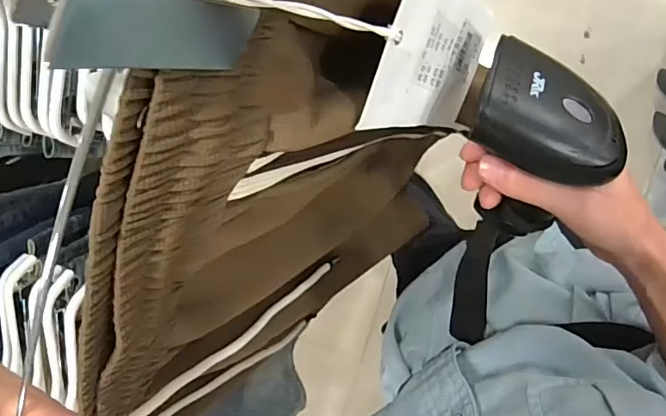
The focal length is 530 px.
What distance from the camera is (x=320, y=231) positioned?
369 mm

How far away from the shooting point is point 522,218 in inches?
13.77

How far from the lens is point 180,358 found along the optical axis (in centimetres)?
27.3

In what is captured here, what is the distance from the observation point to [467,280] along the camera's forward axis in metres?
0.48

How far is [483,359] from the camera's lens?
0.39m

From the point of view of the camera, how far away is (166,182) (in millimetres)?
151

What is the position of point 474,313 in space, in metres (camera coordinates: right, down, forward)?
(0.127, 0.092, 0.452)

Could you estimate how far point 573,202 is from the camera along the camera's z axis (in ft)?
0.88

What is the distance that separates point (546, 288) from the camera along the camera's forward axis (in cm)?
42.7

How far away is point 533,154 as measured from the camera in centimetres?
24.1
